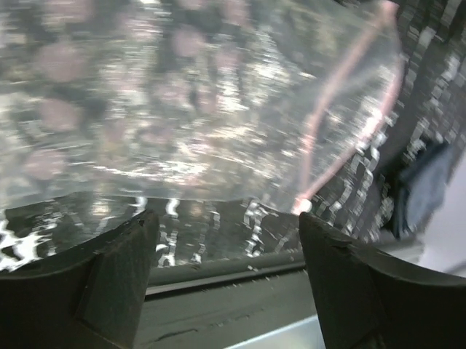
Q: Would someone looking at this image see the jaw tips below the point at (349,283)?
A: Nope.
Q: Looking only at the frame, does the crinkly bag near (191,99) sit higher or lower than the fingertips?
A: In the frame, the crinkly bag near (191,99) appears higher than the fingertips.
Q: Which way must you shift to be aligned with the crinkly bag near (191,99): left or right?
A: Left, as far as I can tell.
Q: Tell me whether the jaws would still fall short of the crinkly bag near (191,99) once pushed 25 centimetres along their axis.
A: Nope.
